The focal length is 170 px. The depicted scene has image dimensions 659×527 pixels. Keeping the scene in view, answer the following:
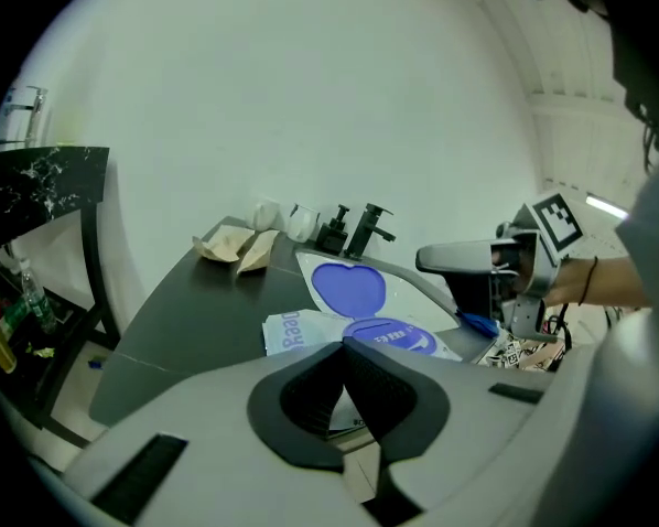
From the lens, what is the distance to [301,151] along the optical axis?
1.287 feet

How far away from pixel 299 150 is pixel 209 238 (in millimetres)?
319

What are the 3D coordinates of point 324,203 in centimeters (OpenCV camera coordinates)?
(-1.6, -18.0, 48.1)

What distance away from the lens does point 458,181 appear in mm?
617

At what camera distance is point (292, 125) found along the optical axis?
352mm

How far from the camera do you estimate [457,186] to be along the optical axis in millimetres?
630

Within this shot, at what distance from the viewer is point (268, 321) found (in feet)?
0.47

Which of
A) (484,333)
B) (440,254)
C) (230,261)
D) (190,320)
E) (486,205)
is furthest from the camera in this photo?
(486,205)

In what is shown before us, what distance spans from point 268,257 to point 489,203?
1338 mm

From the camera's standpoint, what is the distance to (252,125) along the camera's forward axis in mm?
321

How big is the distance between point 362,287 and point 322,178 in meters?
0.36

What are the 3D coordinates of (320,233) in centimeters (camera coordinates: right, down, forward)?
(-2.9, -9.2, 49.7)

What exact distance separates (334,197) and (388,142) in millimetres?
263

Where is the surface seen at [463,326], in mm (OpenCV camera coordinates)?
(346, 168, 343)

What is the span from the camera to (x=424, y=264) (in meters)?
0.16

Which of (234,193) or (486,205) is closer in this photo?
(234,193)

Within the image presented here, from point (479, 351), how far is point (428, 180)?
61.4cm

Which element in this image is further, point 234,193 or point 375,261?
point 375,261

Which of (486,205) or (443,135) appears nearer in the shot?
(443,135)

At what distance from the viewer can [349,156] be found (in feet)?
1.43

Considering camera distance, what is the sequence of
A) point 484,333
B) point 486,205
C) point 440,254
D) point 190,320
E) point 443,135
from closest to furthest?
point 190,320, point 440,254, point 484,333, point 443,135, point 486,205

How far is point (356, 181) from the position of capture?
0.48 metres

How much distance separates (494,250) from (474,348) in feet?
0.94
